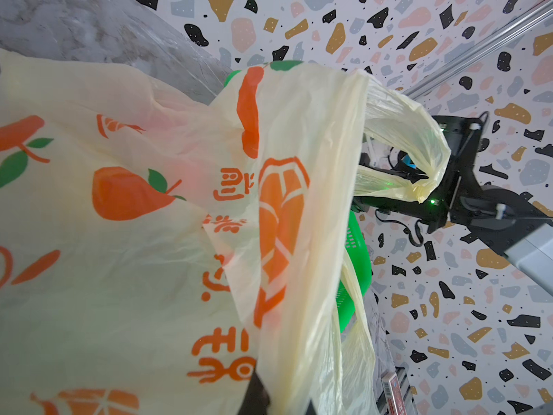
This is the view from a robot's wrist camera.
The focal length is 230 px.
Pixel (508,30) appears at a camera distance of 23 inches.
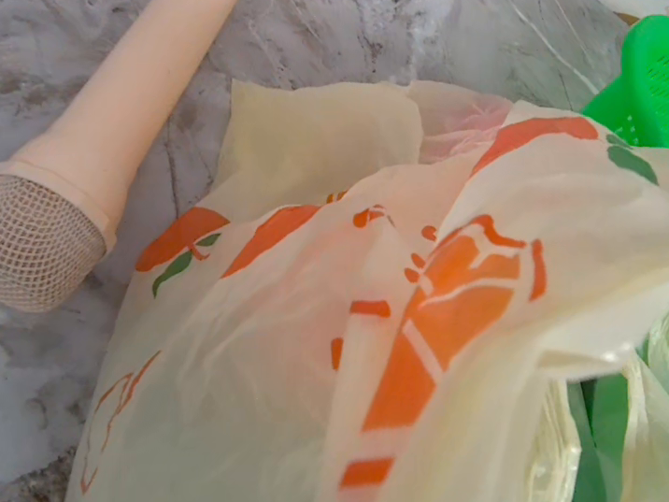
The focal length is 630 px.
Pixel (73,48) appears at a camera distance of 11 inches.
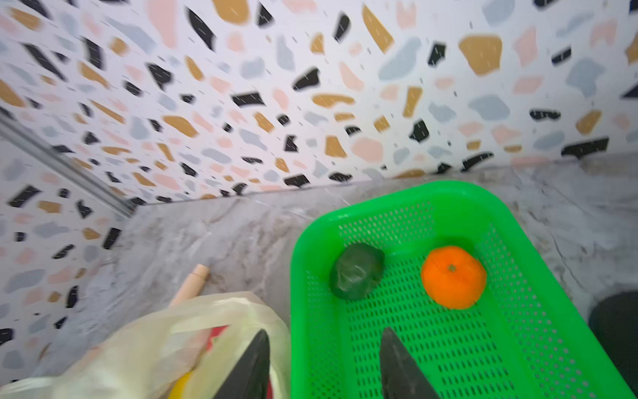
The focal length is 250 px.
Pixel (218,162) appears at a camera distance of 22 inches.
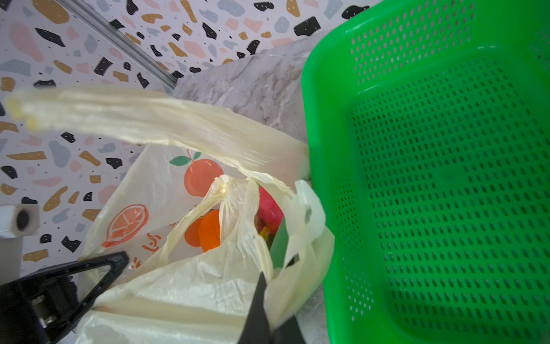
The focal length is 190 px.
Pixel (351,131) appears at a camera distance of 12 inches.
